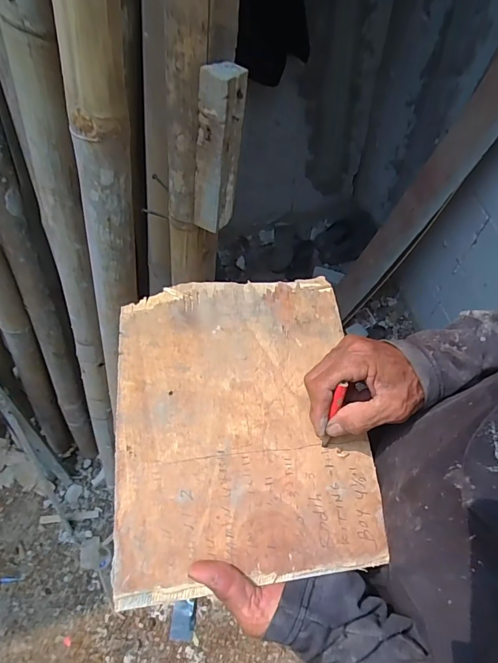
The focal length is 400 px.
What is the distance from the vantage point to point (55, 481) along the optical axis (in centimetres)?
138.9

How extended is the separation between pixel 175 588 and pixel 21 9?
23.83 inches

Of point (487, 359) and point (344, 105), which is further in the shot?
point (344, 105)

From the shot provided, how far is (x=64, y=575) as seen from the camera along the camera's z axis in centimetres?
127.3

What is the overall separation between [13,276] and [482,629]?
94.2 cm

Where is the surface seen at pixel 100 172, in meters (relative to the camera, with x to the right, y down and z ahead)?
(-0.163, -0.176, 0.486)

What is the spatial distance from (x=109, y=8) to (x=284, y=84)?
3.706 feet

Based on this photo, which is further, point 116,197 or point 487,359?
point 116,197

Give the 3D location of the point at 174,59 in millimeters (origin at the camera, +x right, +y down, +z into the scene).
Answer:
(-80, -304, 490)

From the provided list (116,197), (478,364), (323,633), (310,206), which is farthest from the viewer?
(310,206)

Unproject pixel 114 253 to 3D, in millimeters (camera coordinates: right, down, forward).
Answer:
(-174, -99, 559)

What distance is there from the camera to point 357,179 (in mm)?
1724

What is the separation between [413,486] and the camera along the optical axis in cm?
31.7

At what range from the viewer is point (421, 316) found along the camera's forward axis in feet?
4.922

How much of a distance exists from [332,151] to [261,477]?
1599mm

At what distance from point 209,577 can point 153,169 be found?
58.8cm

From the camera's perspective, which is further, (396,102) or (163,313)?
(396,102)

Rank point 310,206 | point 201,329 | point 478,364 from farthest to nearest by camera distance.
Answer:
1. point 310,206
2. point 201,329
3. point 478,364

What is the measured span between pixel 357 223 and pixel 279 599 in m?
1.681

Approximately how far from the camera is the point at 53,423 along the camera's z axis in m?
1.328

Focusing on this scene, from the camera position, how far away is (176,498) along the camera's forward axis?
1.159ft

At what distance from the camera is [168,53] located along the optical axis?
0.491 m

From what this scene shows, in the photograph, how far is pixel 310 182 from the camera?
1735 millimetres
